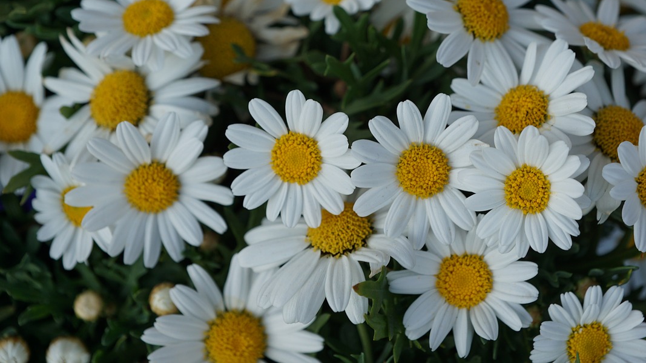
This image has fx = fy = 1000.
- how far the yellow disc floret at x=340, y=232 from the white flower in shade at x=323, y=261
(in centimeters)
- They're about 0.8 cm apart.
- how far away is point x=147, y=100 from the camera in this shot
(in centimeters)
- The camera is 24.7 cm from point x=147, y=100.
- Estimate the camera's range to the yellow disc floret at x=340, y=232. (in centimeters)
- Roughly 22.3 cm from the viewpoint.
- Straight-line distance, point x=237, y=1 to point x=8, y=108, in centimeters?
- Roughly 6.5 cm.
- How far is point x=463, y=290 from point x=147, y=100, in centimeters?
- That's roughly 9.0 cm.
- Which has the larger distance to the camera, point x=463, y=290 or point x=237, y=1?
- The farther one is point x=237, y=1.
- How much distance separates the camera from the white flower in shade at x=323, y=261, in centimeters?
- Estimated at 22.3 cm.
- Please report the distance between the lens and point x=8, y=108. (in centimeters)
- Looks like 25.6 cm.
